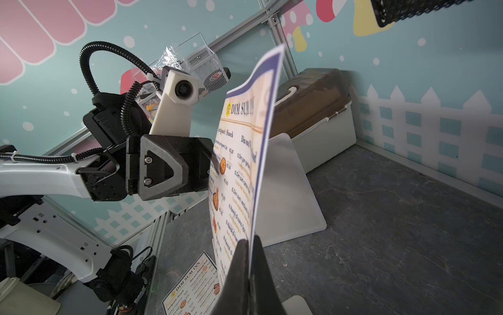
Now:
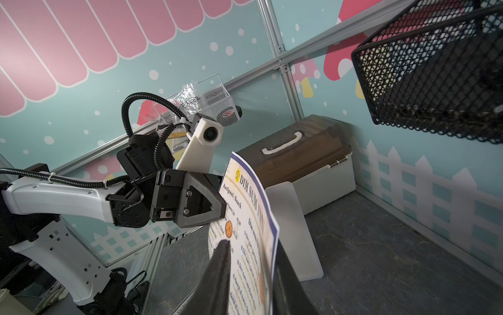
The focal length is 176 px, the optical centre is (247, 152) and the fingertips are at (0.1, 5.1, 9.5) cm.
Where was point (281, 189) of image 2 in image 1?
[277, 141]
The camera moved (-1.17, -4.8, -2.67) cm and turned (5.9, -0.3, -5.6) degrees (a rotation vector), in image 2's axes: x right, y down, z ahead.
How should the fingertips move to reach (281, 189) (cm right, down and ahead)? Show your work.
In image 1: (277, 141)
Lens distortion: small, but non-square pixels can throw off triangulation
Depth by eye ≈ 35.4 cm
Right of the camera ≈ 6.8 cm
Down from the camera ≈ 6.9 cm
Offset = (right, down, depth) - fingertips = (6.8, 6.9, 35.4) - (0.1, 5.1, 9.5) = (6.7, 1.8, 25.9) cm
Between the fingers? no
